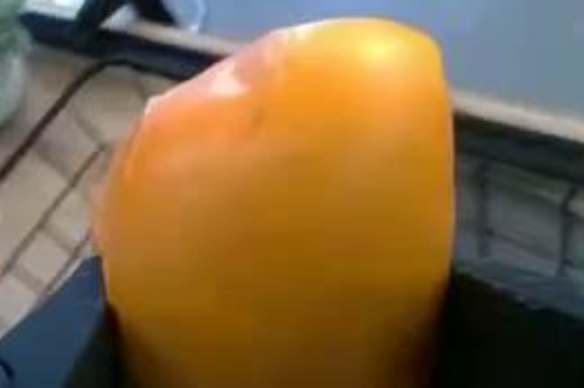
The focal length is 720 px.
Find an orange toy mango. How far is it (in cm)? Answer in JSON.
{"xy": [277, 201], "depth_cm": 8.0}
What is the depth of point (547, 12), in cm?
150.4
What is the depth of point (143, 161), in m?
0.09
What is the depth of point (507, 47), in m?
1.49
